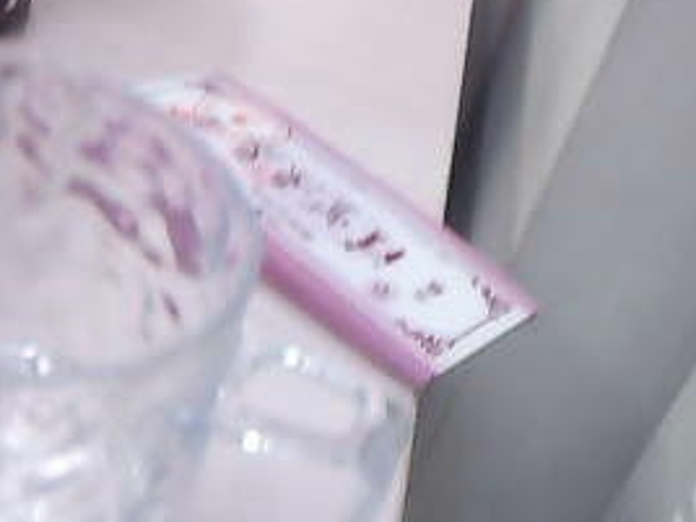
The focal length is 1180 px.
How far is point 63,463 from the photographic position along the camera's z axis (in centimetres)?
16.3

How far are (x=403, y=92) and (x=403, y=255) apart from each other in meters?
0.112

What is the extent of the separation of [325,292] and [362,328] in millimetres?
15

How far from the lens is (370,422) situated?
29.6 centimetres

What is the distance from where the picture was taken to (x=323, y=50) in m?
0.450

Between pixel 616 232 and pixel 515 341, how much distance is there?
0.060 metres

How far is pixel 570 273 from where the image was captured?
411mm

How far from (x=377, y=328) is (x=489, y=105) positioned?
1.095 ft

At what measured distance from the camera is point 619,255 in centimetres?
40.2

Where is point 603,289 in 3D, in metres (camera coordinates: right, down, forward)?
(0.089, 0.009, 0.410)

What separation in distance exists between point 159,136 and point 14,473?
0.218 ft

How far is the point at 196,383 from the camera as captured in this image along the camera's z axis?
0.561 feet

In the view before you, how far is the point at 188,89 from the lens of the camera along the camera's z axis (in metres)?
0.387

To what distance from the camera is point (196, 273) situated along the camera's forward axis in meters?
0.199

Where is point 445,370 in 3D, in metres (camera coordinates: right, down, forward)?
(0.025, 0.029, 0.315)

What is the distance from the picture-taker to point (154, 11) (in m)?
0.435

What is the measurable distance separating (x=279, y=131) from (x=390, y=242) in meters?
0.055

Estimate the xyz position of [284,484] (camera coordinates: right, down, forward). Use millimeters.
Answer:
(-15, 52, 275)
